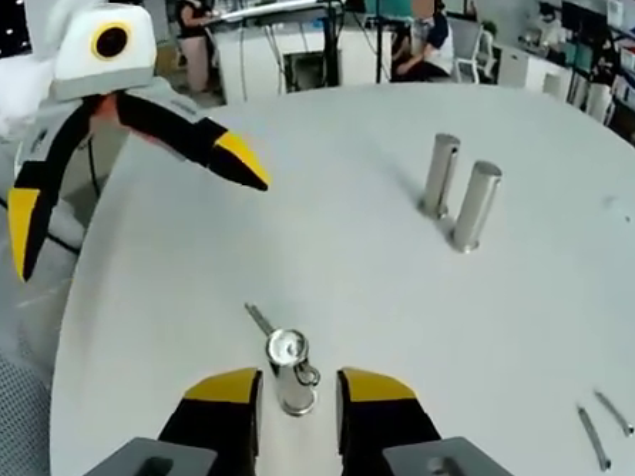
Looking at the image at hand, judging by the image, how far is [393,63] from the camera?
1974 mm

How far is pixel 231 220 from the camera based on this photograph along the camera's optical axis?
0.233 meters

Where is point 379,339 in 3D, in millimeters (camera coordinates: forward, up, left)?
(155, -54, -34)

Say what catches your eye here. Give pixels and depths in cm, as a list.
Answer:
- cotter pin [256,315]: 16.3 cm

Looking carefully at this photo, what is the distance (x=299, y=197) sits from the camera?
0.826ft

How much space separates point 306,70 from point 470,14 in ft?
11.981

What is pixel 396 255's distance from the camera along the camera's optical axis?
20.1cm

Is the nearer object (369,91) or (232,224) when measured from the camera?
(232,224)

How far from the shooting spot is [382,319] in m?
0.164

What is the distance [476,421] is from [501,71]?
365.2 centimetres

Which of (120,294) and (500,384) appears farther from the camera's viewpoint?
(120,294)

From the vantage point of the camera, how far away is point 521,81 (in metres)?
2.317

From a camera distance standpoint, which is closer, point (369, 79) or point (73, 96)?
point (73, 96)

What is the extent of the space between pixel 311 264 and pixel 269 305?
0.132 feet

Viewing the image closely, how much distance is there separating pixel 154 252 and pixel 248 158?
10.1cm

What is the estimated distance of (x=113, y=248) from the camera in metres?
0.210

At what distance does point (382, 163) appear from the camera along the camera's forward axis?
0.963ft

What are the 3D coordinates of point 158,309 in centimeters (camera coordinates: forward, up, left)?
(16.8, -4.6, 9.9)
